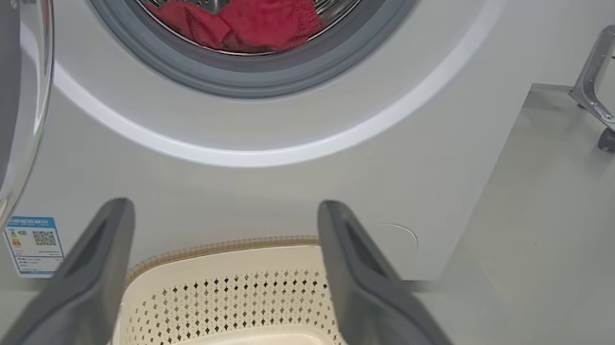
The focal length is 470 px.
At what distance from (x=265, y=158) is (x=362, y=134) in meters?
0.104

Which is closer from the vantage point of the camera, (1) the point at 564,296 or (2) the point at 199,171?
(2) the point at 199,171

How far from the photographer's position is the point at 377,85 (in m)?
0.475

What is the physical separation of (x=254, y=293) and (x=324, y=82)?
25.6 cm

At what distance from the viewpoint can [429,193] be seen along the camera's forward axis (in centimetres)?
55.7

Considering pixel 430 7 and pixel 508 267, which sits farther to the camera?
pixel 508 267

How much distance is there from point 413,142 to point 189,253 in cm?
26.2

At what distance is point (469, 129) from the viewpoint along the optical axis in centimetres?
50.5

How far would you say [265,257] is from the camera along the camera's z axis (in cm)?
52.1

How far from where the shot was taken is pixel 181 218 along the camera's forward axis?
52.8 centimetres

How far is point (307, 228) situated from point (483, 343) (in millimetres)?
270

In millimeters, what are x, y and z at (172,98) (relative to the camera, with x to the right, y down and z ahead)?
(-135, -73, 451)

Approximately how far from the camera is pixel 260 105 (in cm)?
47.1

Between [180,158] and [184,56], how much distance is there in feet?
0.355

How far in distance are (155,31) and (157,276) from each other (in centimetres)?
25.0

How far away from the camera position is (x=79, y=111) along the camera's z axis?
420 millimetres

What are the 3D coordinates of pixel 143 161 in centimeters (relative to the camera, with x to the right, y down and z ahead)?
(-17.0, -1.0, 46.7)

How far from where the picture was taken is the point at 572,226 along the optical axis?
0.863 metres

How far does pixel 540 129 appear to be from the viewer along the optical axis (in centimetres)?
113.5

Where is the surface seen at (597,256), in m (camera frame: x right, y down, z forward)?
(0.456, 0.133, 0.812)

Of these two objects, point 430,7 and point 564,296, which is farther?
point 564,296
